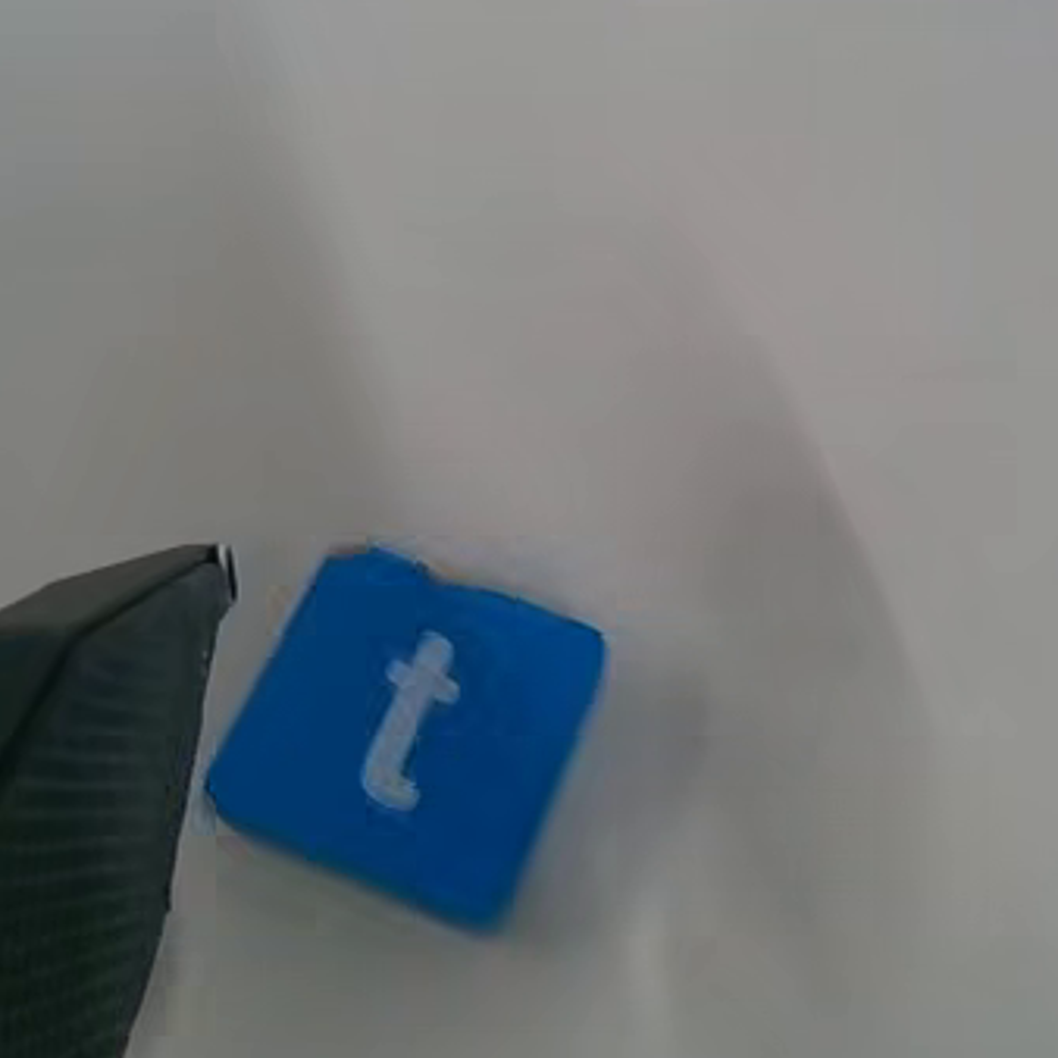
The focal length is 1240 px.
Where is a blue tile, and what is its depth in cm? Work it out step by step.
Position in the image: (405, 737)
Edge pixels: (268, 669), (555, 787)
Apparent span = √((555 − 268)² + (787 − 669)²) = 310 px
Real span ≈ 3.0 cm
Distance from the camera = focal length × real span ÷ apparent span = 1240 × 3.0 ÷ 310 = 12.0 cm
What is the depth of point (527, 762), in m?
0.118
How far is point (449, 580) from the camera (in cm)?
13.7
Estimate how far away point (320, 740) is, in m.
0.118
